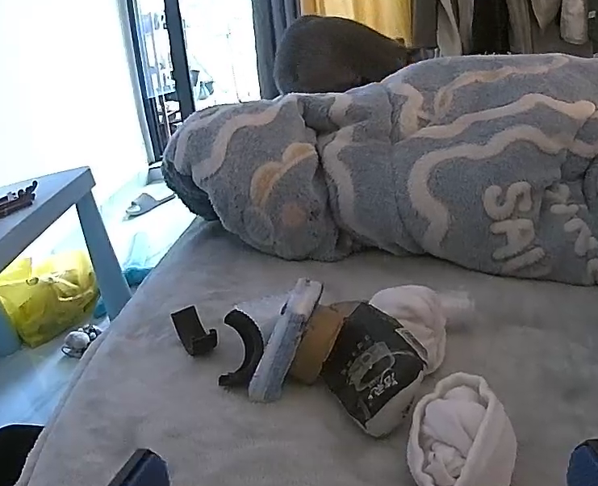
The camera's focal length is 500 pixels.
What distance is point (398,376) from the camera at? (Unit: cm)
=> 26.1 centimetres
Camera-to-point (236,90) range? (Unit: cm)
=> 249.3 centimetres
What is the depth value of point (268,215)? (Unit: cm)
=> 46.3 centimetres
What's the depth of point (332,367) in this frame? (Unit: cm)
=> 30.4 centimetres
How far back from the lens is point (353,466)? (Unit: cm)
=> 24.8 centimetres
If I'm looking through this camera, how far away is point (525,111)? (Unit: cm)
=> 43.7 centimetres
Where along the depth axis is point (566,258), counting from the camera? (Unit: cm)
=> 40.3 centimetres
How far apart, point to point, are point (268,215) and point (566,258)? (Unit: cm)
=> 27.9 centimetres
